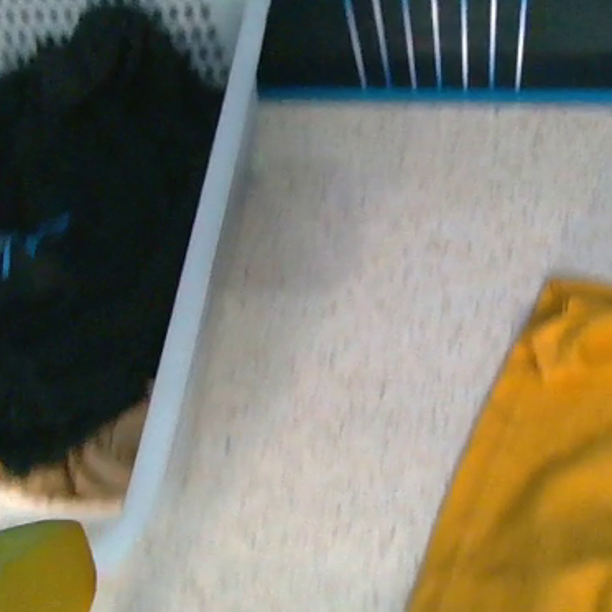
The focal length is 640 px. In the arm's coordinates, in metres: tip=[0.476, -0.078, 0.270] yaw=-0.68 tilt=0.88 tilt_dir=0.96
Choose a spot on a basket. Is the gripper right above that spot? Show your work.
Basket: at (211, 244)
Where the gripper would land: (451, 588)
Offset right in the image ≈ -0.107 m
Offset up in the image ≈ 0.146 m
Image right, in the arm's axes = (cos(yaw), sin(yaw)) = (cos(-0.68), sin(-0.68)) = (0.778, -0.629)
Image up, in the arm's axes = (-sin(yaw), cos(yaw)) = (0.629, 0.778)
Move = offset right · image right + offset up · image up = -0.107 · (0.778, -0.629) + 0.146 · (0.629, 0.778) = (0.009, 0.181) m
New position = tip + move = (0.476, -0.078) + (0.009, 0.181) = (0.485, 0.103) m
Length of the move = √(0.009² + 0.181²) = 0.181 m
Lined up (within 0.02 m)? 0.181 ≥ 0.02, so no
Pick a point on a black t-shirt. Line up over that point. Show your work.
Black t-shirt: at (40, 259)
Where the gripper would land: (451, 588)
Offset right in the image ≈ -0.206 m
Offset up in the image ≈ 0.153 m
Image right, in the arm's axes = (cos(yaw), sin(yaw)) = (cos(-0.68), sin(-0.68)) = (0.778, -0.629)
Image up, in the arm's axes = (-sin(yaw), cos(yaw)) = (0.629, 0.778)
Move = offset right · image right + offset up · image up = -0.206 · (0.778, -0.629) + 0.153 · (0.629, 0.778) = (-0.064, 0.249) m
New position = tip + move = (0.476, -0.078) + (-0.064, 0.249) = (0.412, 0.171) m
Length of the move = √((-0.064)² + 0.249²) = 0.257 m
Already lined up (within 0.02 m)? 0.257 ≥ 0.02, so no
